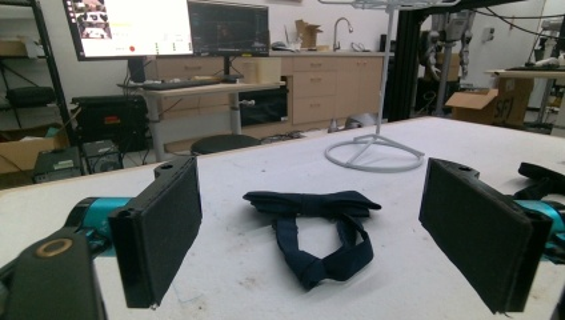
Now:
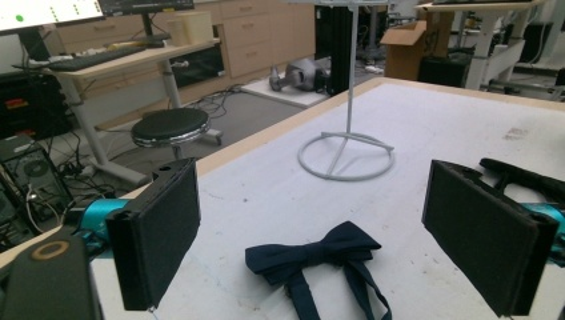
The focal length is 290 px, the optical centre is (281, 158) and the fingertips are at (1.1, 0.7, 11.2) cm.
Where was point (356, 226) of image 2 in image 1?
[360, 194]
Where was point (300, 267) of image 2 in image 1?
[293, 211]
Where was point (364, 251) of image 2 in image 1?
[361, 208]
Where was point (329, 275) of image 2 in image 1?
[322, 225]
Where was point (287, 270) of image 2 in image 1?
[278, 205]
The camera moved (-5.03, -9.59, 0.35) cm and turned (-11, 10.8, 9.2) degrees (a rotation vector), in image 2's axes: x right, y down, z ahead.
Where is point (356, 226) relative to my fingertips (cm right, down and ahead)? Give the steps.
Same point in image 1: (360, 194)
Lens distortion: small
Corrected for the turn = (360, 194) rotated by (11, -10.8, -9.2) degrees = (304, 130)
Parallax in y = 130 − 226 = -96 px
Pixels from centre = 130 − 158 = -28 px
Depth = (focal length × move down − pixels from centre × move ahead) ÷ parallax = (290 × (-9.59) − (-28) × 0.35) ÷ (-96) = (-2781.1 − (-9.8)) ÷ (-96) = -2771.3 ÷ (-96) = 28.9 cm
Right of the camera = (x − centre x) × depth ÷ focal length = (356 − 281) × 28.9 ÷ 290 = 7.5 cm
Down from the camera = (y − centre y) × depth ÷ focal length = (226 − 158) × 28.9 ÷ 290 = 6.8 cm
From the fingertips = (right, down, depth) − fingertips = (7.5, 6.8, 28.9) − (1.1, 0.7, 11.2) = (6.4, 6.1, 17.7) cm
Between the fingers? no
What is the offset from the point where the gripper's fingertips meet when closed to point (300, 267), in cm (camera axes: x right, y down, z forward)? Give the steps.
Same point in image 1: (293, 211)
Lens distortion: small
Corrected for the turn = (293, 211) rotated by (11, -10.8, -9.2) degrees = (242, 157)
Parallax in y = 157 − 267 = -110 px
Pixels from centre = 157 − 158 = -1 px
Depth = (focal length × move down − pixels from centre × move ahead) ÷ parallax = (290 × (-9.59) − (-1) × 0.35) ÷ (-110) = (-2781.1 − (-0.35)) ÷ (-110) = -2780.75 ÷ (-110) = 25.3 cm
Right of the camera = (x − centre x) × depth ÷ focal length = (300 − 281) × 25.3 ÷ 290 = 1.7 cm
Down from the camera = (y − centre y) × depth ÷ focal length = (267 − 158) × 25.3 ÷ 290 = 9.5 cm
From the fingertips = (right, down, depth) − fingertips = (1.7, 9.5, 25.3) − (1.1, 0.7, 11.2) = (0.6, 8.8, 14.1) cm
Between the fingers? no
